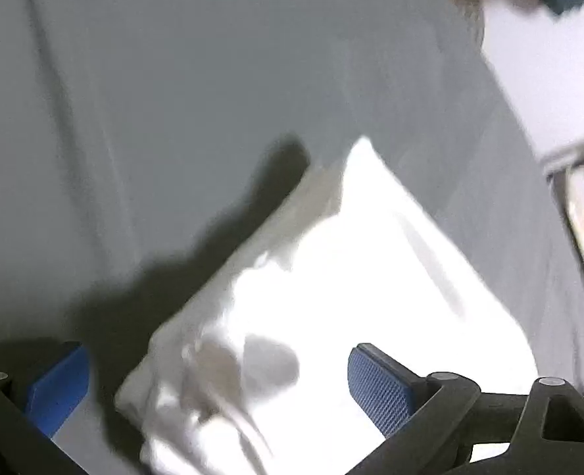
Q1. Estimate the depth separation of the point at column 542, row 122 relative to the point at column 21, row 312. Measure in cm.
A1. 147.6 cm

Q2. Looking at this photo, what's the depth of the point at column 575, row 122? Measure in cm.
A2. 153.7 cm

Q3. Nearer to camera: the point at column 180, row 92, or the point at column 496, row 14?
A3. the point at column 180, row 92

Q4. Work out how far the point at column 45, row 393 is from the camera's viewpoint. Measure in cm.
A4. 9.6 cm

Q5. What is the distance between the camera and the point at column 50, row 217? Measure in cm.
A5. 13.8 cm

